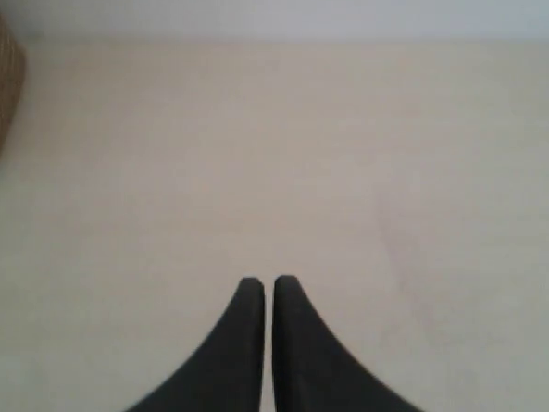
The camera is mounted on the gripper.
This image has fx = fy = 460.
Tell me how far into the scene the point at [297, 151] sits, measured from the camera. Roughly 434 mm from the viewpoint.
Of the point at [145, 244] and the point at [192, 405], which sits deeper in the scene? The point at [145, 244], I'd say.
What's the distance to the point at [192, 112] from the camera position? 456 mm.
quick check: the point at [320, 365] or the point at [399, 191] closer to cam? The point at [320, 365], I think.
Taking depth into account, what's the distance between the point at [145, 244] and the point at [399, 191]? Estimated: 226 mm.
distance from the point at [192, 405] to the point at [330, 33]? Estimated: 501 mm.
Taking depth into account, what's the distance between the point at [320, 365] and the point at [297, 151]? Around 366 mm, point to point.
How far into the scene is the point at [330, 33], counting from the camera? 508 mm or so.
